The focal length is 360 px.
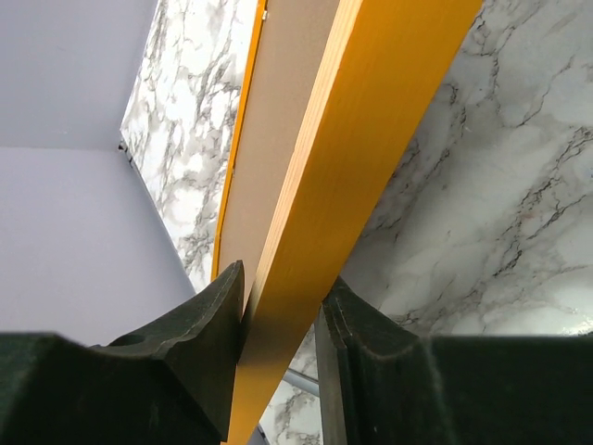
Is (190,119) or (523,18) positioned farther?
(190,119)

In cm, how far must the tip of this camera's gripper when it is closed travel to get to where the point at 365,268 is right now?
24.9

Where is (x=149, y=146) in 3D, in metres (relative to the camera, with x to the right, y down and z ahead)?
(-0.283, -0.153, 0.684)

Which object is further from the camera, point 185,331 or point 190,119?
point 190,119

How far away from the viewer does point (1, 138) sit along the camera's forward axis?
2.174ft

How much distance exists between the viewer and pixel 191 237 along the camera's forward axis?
61.6cm

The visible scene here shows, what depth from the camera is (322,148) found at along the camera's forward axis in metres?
0.081

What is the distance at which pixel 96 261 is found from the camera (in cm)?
62.6

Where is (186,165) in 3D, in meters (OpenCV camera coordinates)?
(-0.186, -0.102, 0.601)

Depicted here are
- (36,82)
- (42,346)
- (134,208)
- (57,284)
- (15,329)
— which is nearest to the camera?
(42,346)

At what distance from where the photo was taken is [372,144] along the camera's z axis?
81mm

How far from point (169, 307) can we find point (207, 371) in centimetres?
60.3

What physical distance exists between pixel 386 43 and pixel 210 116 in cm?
51.1

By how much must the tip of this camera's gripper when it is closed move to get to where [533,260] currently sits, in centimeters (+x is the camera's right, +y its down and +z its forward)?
(18.7, 0.8, 12.9)

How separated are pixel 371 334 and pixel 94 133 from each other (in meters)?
0.845

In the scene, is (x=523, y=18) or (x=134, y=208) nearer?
(x=523, y=18)

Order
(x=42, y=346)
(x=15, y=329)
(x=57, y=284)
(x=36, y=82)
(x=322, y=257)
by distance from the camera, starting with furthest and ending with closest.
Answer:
(x=36, y=82) → (x=57, y=284) → (x=15, y=329) → (x=322, y=257) → (x=42, y=346)

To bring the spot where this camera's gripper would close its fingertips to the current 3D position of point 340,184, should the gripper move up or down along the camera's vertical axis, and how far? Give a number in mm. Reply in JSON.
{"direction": "up", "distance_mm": 29}

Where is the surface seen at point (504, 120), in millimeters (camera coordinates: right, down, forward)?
(160, -83, 280)

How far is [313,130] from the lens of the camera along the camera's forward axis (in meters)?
0.080

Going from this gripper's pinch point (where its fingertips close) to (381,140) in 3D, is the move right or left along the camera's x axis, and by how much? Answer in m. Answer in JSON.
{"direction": "right", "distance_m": 0.025}

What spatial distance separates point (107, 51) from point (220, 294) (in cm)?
70.5

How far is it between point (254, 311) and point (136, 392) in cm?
6.4

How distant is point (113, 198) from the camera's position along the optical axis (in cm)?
72.9

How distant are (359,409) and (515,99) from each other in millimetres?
291

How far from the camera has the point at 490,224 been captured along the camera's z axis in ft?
0.971

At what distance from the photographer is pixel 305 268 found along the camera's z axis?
10.4cm
